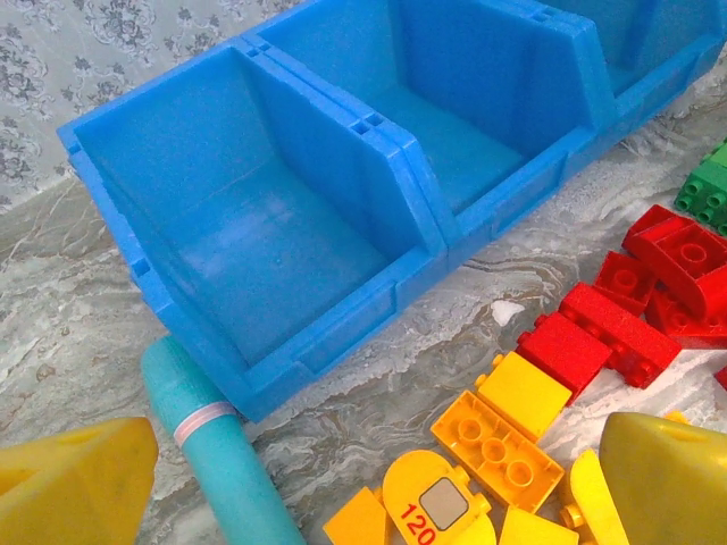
If the camera's axes are x right, y down, z forward, what are the coordinates of the teal cylinder relative to the camera, in m?
(-0.086, 0.100, 0.241)
Report the 3D vector pointing from the gripper's fingertips to the yellow bricks. Axes: x right, y down, z forward. Units: m.
(0.067, 0.058, 0.147)
